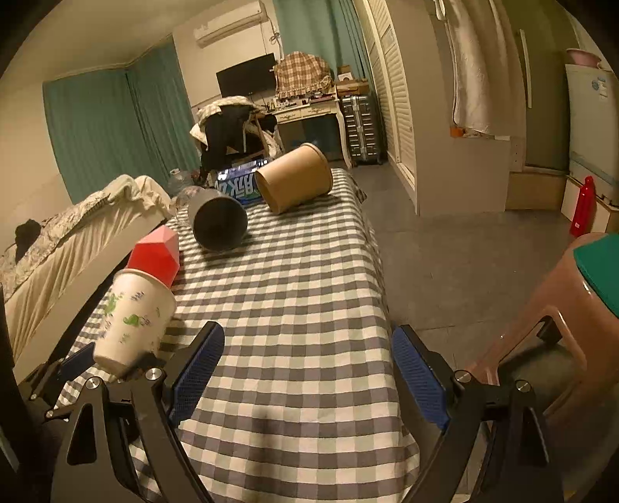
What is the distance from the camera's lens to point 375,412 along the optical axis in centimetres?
10.5

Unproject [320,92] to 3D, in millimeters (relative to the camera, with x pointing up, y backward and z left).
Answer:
(1603, -2038, -107)

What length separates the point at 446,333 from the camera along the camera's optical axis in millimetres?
644

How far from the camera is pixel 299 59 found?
6.324ft

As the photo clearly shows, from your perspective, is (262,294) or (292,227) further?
(292,227)

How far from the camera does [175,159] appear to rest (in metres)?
2.936

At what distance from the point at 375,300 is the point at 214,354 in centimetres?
12.3

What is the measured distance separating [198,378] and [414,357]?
0.287ft

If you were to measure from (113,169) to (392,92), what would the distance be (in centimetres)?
328.8

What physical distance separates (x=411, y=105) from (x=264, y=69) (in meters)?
2.008

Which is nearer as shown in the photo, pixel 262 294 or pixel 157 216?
pixel 262 294

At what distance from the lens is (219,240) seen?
0.290m

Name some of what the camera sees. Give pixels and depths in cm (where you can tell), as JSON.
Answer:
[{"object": "blue package", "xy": [238, 186], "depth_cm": 38.8}, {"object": "pink stool", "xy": [573, 310]}]

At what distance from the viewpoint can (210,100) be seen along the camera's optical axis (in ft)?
7.820

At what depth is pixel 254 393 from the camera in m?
0.130

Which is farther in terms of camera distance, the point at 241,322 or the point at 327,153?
the point at 327,153

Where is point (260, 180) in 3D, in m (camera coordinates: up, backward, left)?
(0.103, -0.330, 0.070)

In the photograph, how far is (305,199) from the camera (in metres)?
0.337
